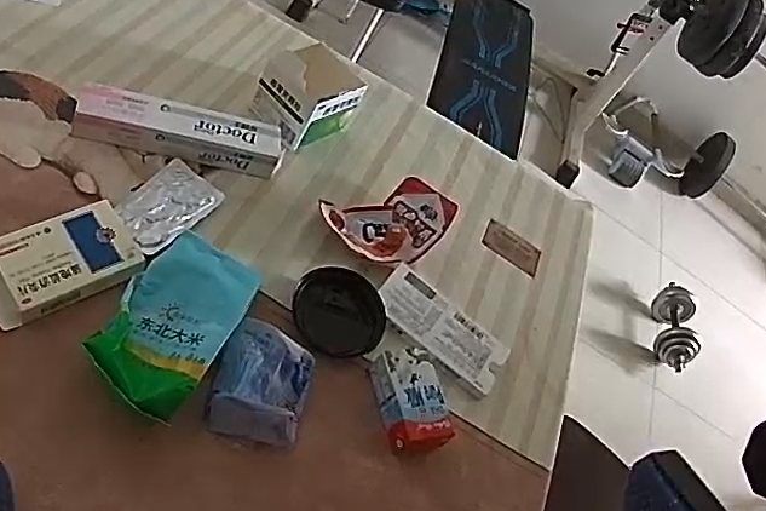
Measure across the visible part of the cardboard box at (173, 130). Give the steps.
Actual size: about 21.3 cm
Edges: (76, 108), (283, 155)
Size in the image = sqrt((283 - 76)^2 + (155 - 108)^2) = 212 px
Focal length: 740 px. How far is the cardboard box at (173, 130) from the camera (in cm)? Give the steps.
Depth = focal length * actual size / size in the image = 740 * 21.3 / 212 = 74.3 cm
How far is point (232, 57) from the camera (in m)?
0.874
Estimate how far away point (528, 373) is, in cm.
74.2
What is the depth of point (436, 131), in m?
0.935
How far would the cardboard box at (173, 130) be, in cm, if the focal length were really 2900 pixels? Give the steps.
Depth = focal length * actual size / size in the image = 2900 * 21.3 / 212 = 291.4 cm
